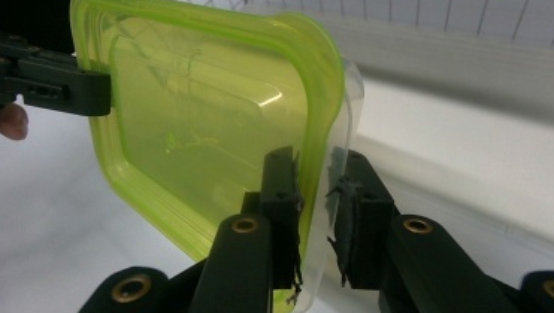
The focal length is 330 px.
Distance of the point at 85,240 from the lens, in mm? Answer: around 275mm
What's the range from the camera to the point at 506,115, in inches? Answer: around 8.8in
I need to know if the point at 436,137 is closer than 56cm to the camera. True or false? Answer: true
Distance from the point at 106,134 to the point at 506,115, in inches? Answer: around 10.3in
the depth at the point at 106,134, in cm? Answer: around 18.9cm
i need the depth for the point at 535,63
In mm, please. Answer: around 243mm
